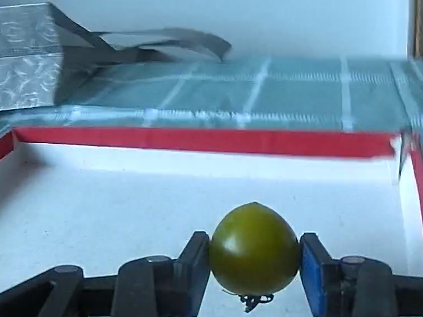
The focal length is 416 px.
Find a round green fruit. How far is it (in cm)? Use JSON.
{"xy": [255, 257], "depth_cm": 12.1}
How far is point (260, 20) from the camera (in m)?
0.659
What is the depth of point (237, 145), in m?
0.283
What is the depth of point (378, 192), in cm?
25.5
